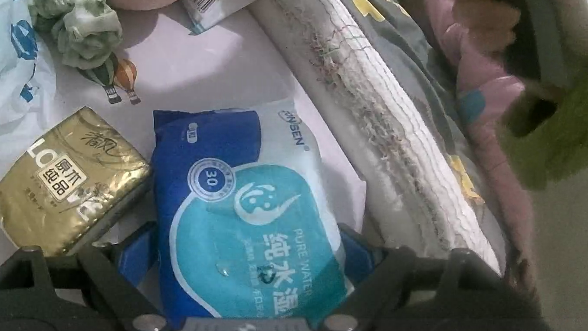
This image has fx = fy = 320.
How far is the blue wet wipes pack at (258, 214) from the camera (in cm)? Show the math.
Real span ≈ 6.6 cm
Edges: (158, 223), (328, 209)
Span in pixels = √((328 - 158)² + (223 - 209)²) = 171 px
Distance = focal length × real span / span in pixels = 320 × 6.6 / 171 = 12.4 cm
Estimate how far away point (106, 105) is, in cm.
18.2
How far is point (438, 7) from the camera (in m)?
0.44
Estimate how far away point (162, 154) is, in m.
0.13
